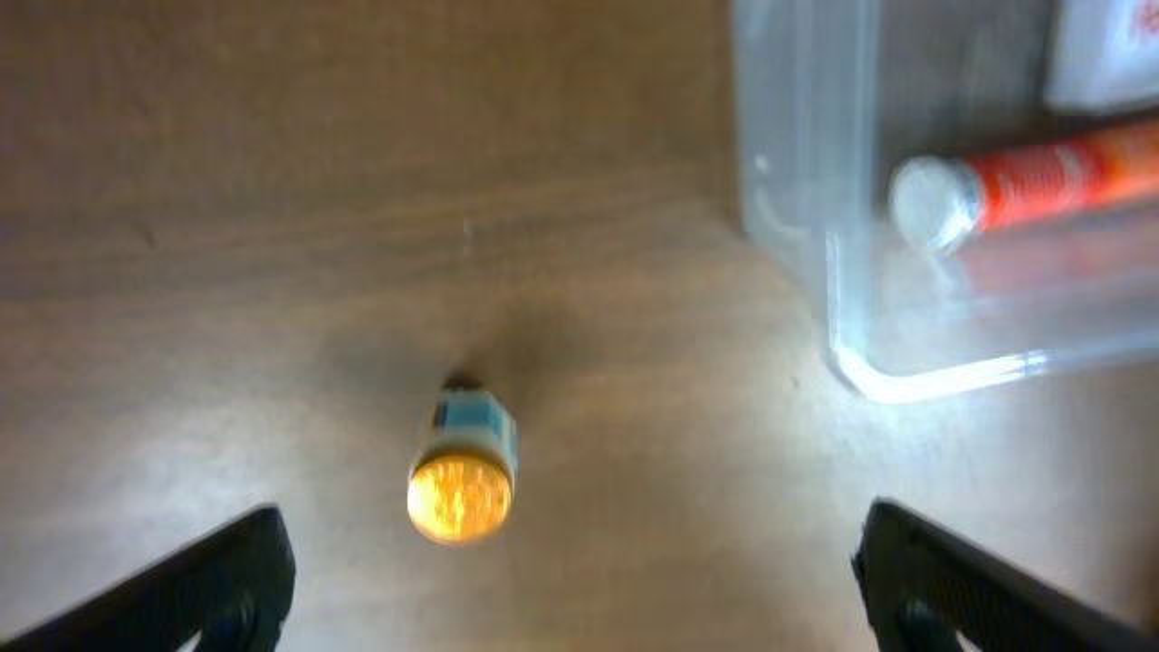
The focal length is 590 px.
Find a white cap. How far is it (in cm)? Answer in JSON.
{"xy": [931, 192], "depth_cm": 22.1}
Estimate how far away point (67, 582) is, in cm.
28.9
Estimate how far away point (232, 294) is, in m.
0.238
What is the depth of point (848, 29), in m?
0.216
